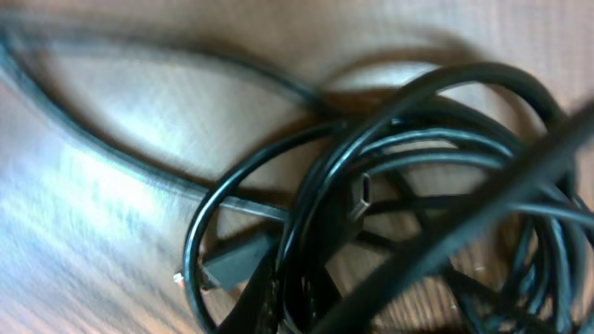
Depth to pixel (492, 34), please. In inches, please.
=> 3.3in.
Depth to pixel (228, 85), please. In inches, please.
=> 3.4in.
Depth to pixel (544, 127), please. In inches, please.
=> 3.7in.
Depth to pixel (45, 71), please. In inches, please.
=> 3.3in.
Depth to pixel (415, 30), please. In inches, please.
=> 3.2in.
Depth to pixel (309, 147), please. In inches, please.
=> 3.6in.
